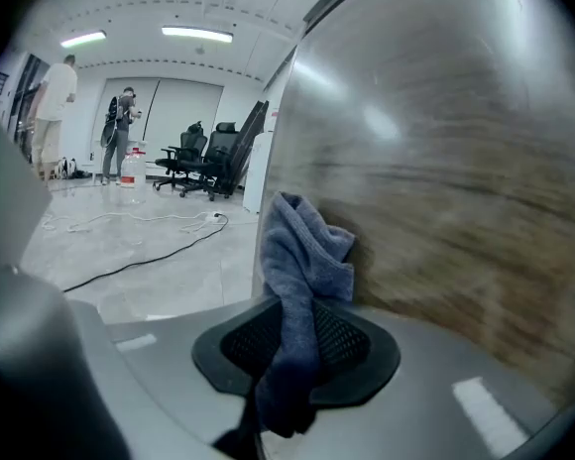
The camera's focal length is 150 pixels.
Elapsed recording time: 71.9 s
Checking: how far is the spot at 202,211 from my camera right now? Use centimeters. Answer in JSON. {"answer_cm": 122}
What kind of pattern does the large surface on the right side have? Brown and grey streaks
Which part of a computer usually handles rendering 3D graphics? The graphics card (GPU)
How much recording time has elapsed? The elapsed recording time is 71.9 s.
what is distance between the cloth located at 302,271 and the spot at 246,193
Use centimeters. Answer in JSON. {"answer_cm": 160}
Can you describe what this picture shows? A gripper holds a cloth beside a streaked brown-grey surface, with two people, office chairs and cables on the floor of a bright room behind it.
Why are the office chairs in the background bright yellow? The office chairs aren't yellow; they are black.
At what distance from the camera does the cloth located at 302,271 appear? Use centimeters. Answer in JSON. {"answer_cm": 10}
